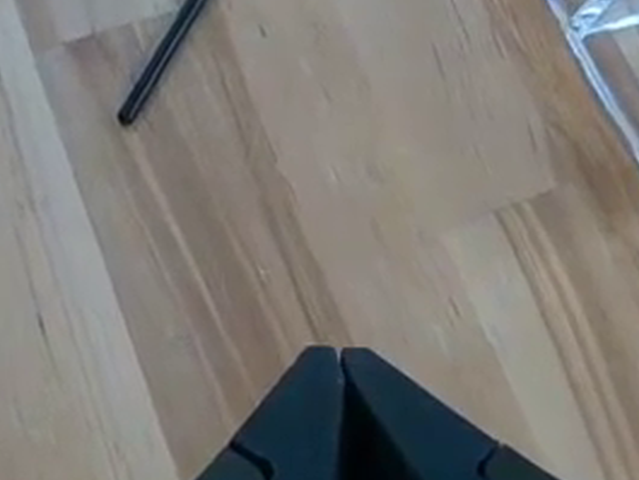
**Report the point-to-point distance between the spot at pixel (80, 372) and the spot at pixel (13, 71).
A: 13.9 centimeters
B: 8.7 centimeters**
B

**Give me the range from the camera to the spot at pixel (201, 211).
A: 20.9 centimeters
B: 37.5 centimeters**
A

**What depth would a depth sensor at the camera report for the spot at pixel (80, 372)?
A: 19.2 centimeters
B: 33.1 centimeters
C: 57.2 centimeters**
A

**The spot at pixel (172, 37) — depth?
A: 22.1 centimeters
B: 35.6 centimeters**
A

